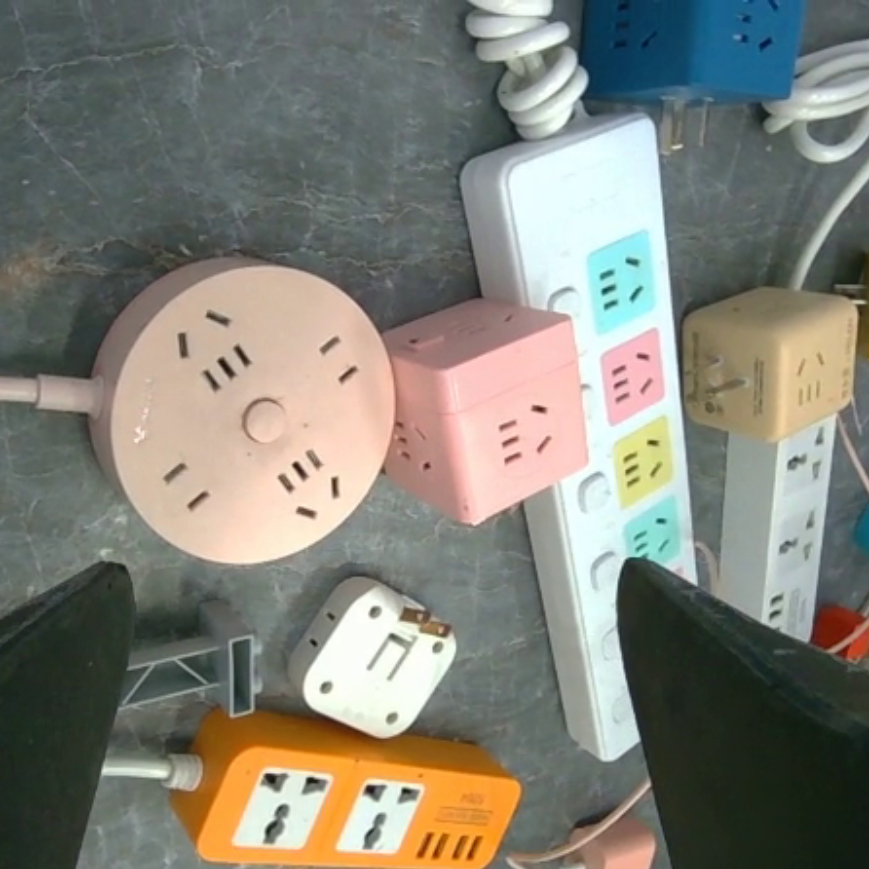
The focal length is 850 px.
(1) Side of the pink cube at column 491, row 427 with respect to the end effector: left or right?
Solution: right
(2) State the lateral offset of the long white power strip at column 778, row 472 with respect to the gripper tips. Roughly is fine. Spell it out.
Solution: right by eight inches
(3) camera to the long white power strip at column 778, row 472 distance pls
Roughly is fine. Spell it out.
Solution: seventeen inches
